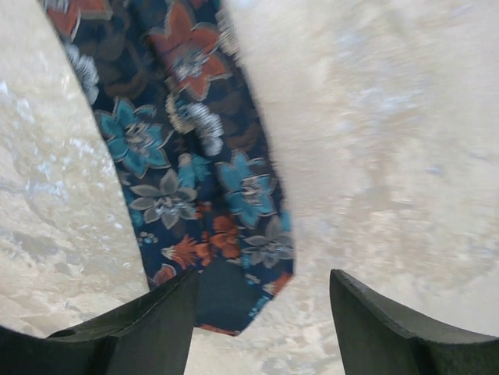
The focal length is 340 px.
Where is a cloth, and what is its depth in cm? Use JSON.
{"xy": [151, 48], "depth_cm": 14.1}
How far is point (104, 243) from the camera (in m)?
0.188
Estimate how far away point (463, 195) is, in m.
0.221
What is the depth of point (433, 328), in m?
0.076
